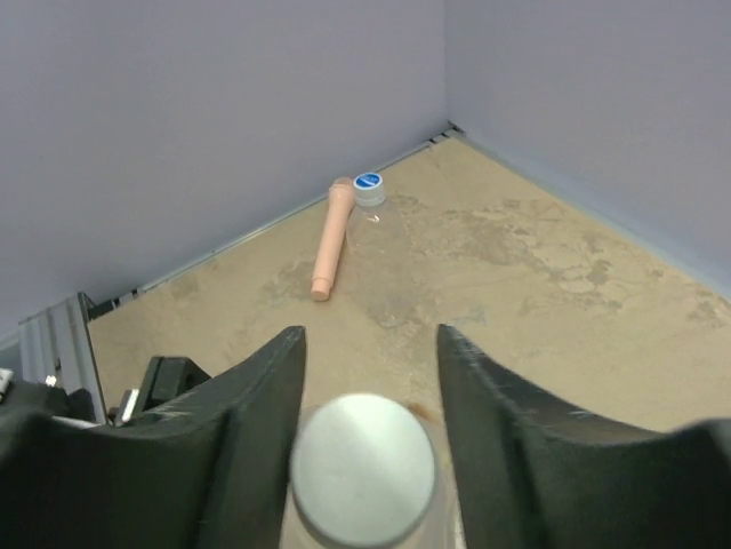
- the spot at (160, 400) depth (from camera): 19.5 cm
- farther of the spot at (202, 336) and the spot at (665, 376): the spot at (202, 336)
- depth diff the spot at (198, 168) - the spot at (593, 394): 20.5 cm
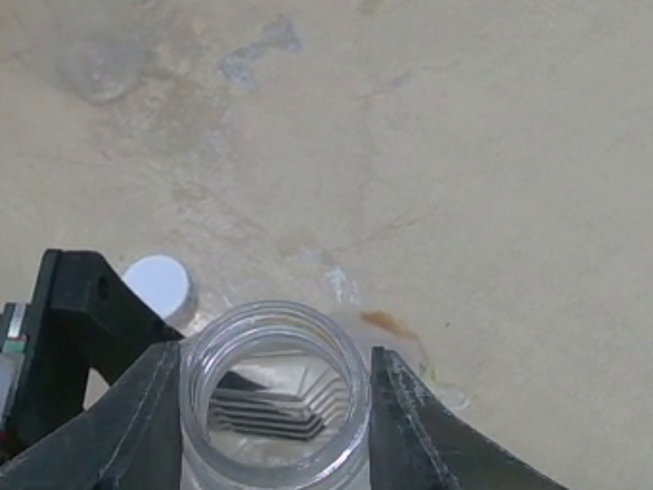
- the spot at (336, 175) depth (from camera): 42.5 cm
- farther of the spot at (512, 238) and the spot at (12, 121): the spot at (12, 121)
